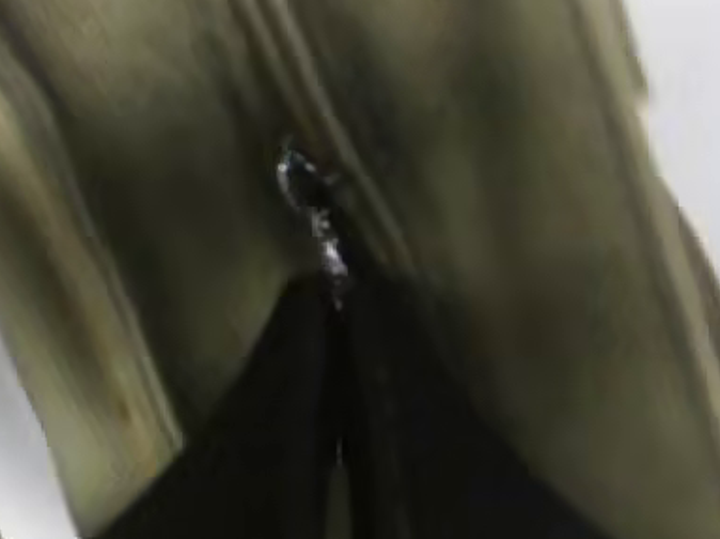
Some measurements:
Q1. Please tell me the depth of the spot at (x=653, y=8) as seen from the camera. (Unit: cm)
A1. approx. 32.1 cm

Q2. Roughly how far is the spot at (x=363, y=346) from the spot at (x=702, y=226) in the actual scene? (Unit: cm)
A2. approx. 25.1 cm

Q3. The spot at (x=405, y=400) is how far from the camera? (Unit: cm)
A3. approx. 9.1 cm

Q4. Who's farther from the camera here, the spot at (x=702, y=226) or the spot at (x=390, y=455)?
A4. the spot at (x=702, y=226)

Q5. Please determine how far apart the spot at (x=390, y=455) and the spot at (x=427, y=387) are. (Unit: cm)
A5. approx. 1.2 cm

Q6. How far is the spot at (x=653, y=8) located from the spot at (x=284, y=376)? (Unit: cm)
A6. approx. 27.1 cm

